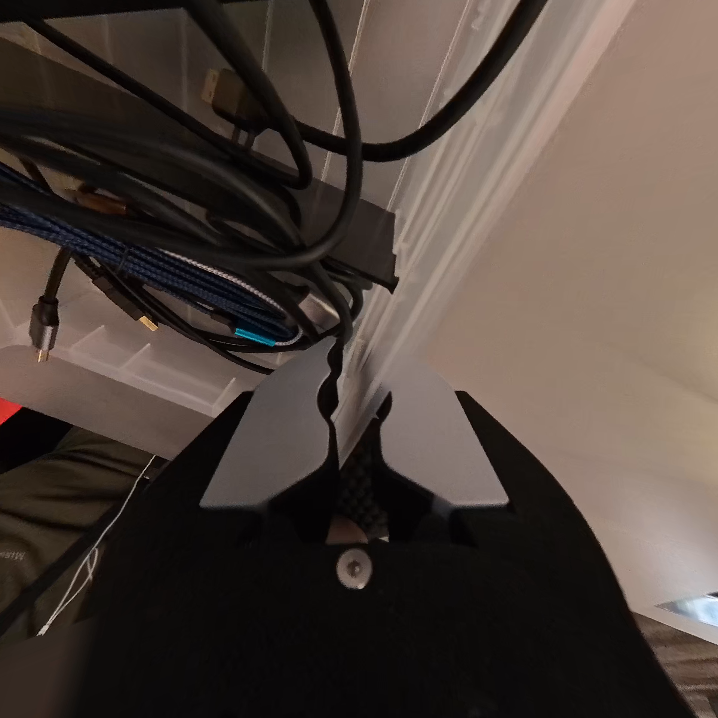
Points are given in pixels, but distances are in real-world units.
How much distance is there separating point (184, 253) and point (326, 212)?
5.0 centimetres

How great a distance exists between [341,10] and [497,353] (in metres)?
0.173

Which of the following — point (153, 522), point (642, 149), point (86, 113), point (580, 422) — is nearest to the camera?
point (153, 522)

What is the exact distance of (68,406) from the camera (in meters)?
0.328

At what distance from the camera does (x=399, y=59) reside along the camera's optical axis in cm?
11.6

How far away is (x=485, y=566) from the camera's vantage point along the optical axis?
0.050 m

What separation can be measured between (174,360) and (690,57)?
292 mm

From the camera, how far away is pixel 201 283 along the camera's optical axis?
140 mm

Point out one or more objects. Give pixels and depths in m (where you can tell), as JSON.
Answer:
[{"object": "dark hub", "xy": [361, 241], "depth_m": 0.103}, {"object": "blue braided cable", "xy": [163, 272]}, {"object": "clear bin", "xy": [419, 272]}]

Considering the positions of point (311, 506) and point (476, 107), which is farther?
point (476, 107)

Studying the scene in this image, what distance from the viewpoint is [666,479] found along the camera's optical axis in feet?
0.732

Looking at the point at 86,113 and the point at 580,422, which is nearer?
the point at 86,113

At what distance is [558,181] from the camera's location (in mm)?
129

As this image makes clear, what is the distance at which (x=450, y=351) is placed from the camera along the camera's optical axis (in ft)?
0.629

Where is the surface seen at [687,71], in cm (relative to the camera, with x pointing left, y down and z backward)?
(-11.3, -9.9, -10.4)

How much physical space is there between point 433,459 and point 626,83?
0.150 meters

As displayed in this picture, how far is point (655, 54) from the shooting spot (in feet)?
0.338

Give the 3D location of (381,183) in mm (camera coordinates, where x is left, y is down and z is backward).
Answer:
(-11, -82, -141)
